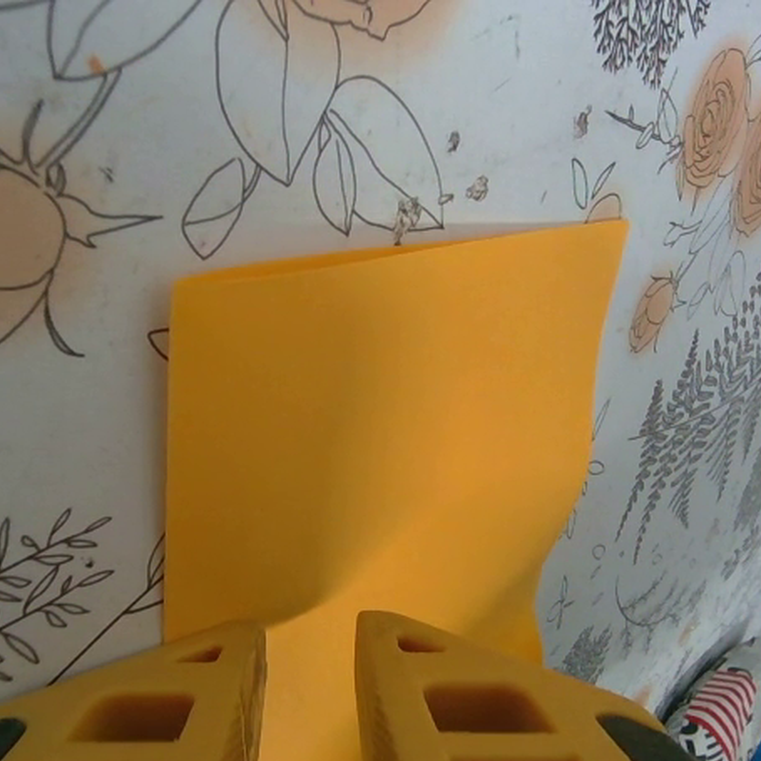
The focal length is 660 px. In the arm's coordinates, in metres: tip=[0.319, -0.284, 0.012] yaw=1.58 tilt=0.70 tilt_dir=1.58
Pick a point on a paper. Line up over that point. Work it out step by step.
Paper: at (385, 418)
Going straight down, the gripper lands at: (291, 632)
Offset right in the picture ≈ 0.017 m
Offset up in the picture ≈ 0.030 m
Picture right, in the arm's axes = (cos(yaw), sin(yaw)) = (cos(1.58), sin(1.58)) = (-0.009, 1.000)
Picture up, in the arm's axes = (-sin(yaw), cos(yaw)) = (-1.000, -0.009)
Move = offset right × picture right + offset up × picture up = 0.017 × (-0.009, 1.000) + 0.030 × (-1.000, -0.009) = (-0.030, 0.017) m
Goal = tip + move = (0.319, -0.284) + (-0.030, 0.017) = (0.289, -0.267) m
Length of the move = √((-0.030)² + 0.017²) = 0.034 m
Lined up already (within 0.02 m)? 0.034 ≥ 0.02, so no
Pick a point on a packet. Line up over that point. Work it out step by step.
Packet: at (733, 716)
Going straight down, the gripper lands at: (291, 632)
Offset right in the picture ≈ 0.267 m
Offset up in the picture ≈ -0.220 m
Picture right, in the arm's axes = (cos(yaw), sin(yaw)) = (cos(1.58), sin(1.58)) = (-0.009, 1.000)
Picture up, in the arm's axes = (-sin(yaw), cos(yaw)) = (-1.000, -0.009)
Move = offset right × picture right + offset up × picture up = 0.267 × (-0.009, 1.000) + (-0.220) × (-1.000, -0.009) = (0.218, 0.269) m
Goal = tip + move = (0.319, -0.284) + (0.218, 0.269) = (0.537, -0.015) m
Length of the move = √(0.218² + 0.269²) = 0.346 m
Lined up already (within 0.02 m)? 0.346 ≥ 0.02, so no
